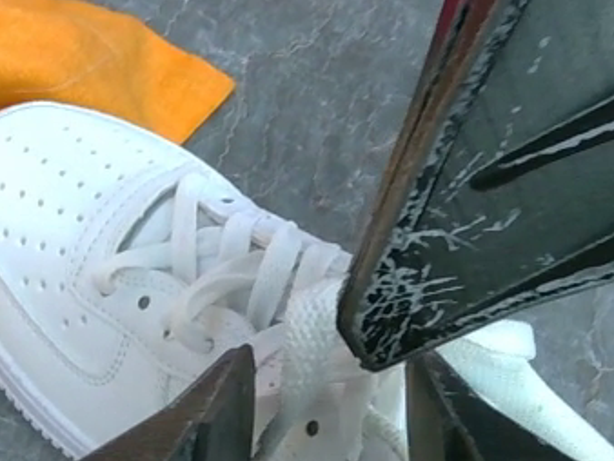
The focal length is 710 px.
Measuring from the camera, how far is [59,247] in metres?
0.219

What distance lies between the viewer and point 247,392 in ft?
0.428

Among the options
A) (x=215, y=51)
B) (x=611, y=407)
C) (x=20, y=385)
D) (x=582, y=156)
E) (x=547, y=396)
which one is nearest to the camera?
(x=582, y=156)

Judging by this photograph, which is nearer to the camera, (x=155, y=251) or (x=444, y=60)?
(x=444, y=60)

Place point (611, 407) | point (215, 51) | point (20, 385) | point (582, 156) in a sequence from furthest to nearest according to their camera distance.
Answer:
point (215, 51), point (611, 407), point (20, 385), point (582, 156)

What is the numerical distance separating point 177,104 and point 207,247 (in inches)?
5.04

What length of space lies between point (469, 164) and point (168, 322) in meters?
0.112

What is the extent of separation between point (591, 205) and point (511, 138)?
0.70 inches

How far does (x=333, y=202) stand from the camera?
0.310 metres

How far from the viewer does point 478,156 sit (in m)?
0.109

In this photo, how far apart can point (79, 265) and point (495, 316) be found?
0.138 m

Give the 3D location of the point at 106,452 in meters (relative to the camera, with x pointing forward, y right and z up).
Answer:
(0.091, -0.026, -0.029)

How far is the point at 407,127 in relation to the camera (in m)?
0.117

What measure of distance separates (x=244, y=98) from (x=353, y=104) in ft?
0.166

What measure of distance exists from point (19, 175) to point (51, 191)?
0.013 metres

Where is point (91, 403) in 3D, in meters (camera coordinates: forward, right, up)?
(0.214, -0.065, -0.052)

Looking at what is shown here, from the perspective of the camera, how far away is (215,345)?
187mm

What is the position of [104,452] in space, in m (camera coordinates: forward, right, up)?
(0.091, -0.026, -0.029)

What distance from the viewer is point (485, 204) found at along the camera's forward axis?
0.366 feet

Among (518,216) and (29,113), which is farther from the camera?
(29,113)

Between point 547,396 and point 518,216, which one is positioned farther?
point 547,396

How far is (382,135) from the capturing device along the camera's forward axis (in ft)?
1.085

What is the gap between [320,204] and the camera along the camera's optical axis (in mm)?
309
